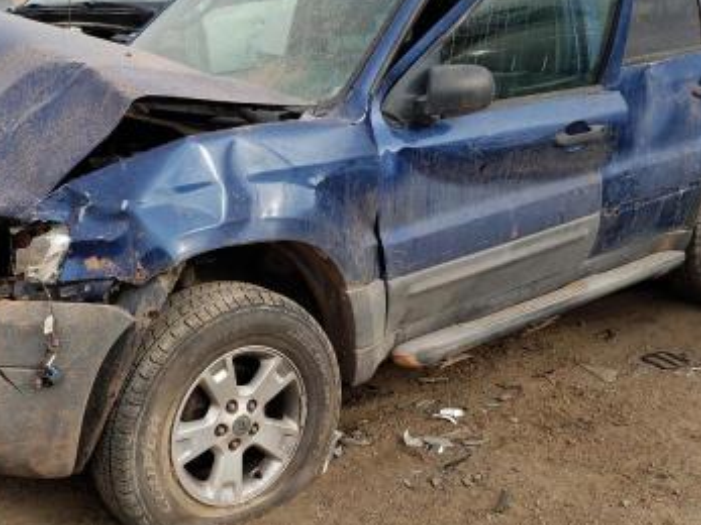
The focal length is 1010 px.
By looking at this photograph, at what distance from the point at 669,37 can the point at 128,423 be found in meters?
2.95

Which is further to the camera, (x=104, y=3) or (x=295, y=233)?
(x=104, y=3)

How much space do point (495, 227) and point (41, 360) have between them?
1765 mm

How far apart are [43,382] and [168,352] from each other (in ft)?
1.20

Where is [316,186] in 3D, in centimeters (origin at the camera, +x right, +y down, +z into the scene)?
(-11, -24, 319)

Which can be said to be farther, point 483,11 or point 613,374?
point 613,374

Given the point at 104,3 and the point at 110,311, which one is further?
the point at 104,3

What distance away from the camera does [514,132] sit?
3.74 m

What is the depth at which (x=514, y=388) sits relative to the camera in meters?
4.29

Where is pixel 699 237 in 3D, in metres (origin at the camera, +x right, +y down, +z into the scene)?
(1.61, -0.12, 4.76)

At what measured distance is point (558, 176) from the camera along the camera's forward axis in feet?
13.0

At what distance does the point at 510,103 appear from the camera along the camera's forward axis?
3.80 m

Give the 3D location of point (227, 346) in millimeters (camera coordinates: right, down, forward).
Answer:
(-376, 255, 3060)

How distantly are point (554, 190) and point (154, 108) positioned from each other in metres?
1.63

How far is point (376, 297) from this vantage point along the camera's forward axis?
344cm

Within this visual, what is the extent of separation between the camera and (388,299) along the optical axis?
3.50m

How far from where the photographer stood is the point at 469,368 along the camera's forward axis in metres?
4.47

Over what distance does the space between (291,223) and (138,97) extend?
1.97 feet

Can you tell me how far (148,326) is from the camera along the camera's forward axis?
2.91 metres

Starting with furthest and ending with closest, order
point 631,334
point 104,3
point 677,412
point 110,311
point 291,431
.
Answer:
point 104,3
point 631,334
point 677,412
point 291,431
point 110,311

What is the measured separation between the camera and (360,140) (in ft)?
10.9

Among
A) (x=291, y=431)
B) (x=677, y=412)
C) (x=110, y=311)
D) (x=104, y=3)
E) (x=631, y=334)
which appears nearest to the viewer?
(x=110, y=311)

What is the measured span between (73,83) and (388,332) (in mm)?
1369
